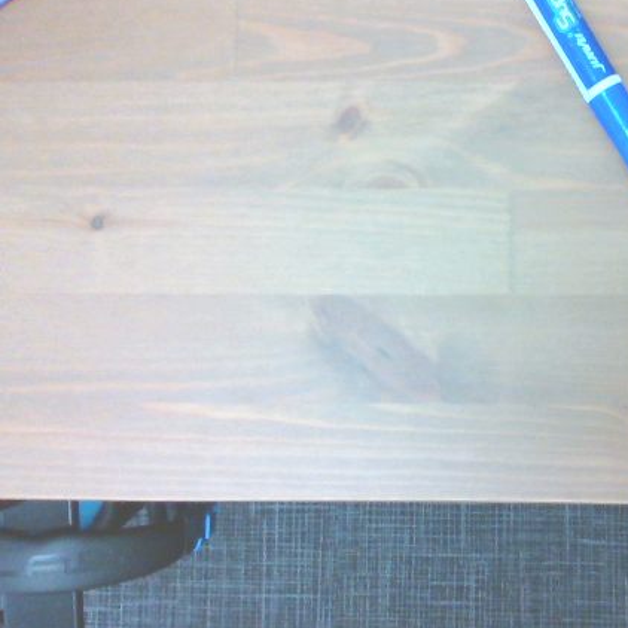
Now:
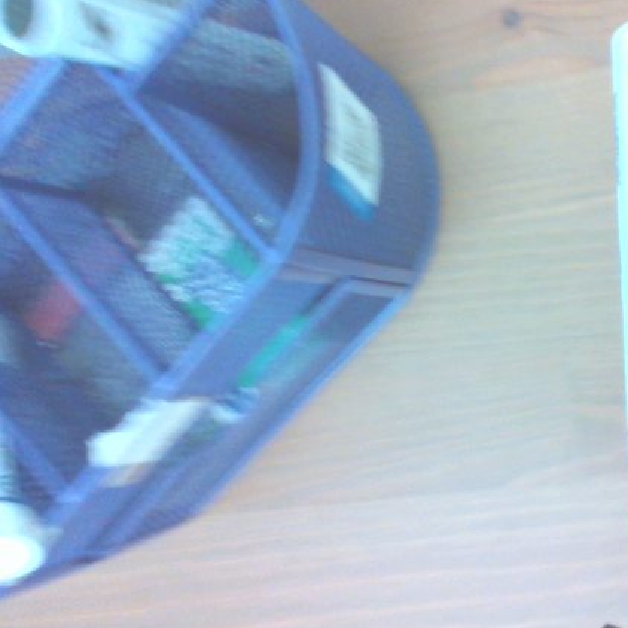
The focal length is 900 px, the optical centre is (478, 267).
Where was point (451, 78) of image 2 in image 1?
out of view
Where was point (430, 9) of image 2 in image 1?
out of view
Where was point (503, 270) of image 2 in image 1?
out of view
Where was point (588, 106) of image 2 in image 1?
out of view
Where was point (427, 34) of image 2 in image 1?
out of view
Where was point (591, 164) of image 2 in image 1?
out of view
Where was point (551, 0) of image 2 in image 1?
out of view
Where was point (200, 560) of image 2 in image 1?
out of view
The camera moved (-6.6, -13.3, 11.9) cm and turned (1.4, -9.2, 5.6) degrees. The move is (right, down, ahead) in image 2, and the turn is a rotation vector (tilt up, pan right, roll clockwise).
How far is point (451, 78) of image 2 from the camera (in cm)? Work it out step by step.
Same point in image 1: out of view, so can't triangulate
Depth by eye ≈ 28.6 cm
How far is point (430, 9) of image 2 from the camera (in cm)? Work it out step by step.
Same point in image 1: out of view, so can't triangulate
Depth by eye ≈ 28.7 cm
